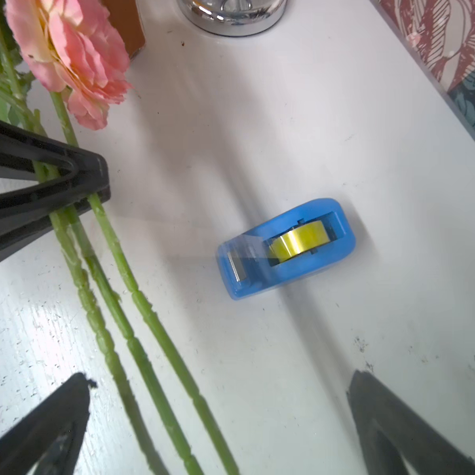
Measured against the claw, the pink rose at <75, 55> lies left.
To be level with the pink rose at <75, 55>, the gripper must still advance 0.080m.
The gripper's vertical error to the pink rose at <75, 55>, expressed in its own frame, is 0.102m up.
